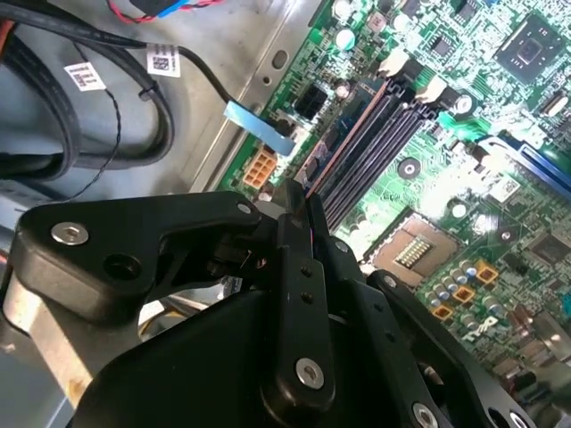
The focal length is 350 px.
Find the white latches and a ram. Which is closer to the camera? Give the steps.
White latches: at (393, 62), depth ≈ 14.5 cm
Ram: at (353, 135), depth ≈ 16.7 cm
Depths: 14.5 < 16.7
Closer: white latches
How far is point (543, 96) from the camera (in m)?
0.167
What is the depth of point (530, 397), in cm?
21.6
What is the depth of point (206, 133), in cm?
19.2
